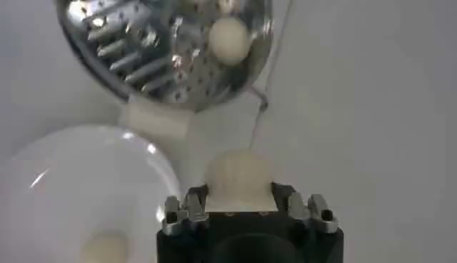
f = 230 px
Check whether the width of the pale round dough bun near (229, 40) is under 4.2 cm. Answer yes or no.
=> no
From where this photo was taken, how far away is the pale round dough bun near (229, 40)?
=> 37.2 cm
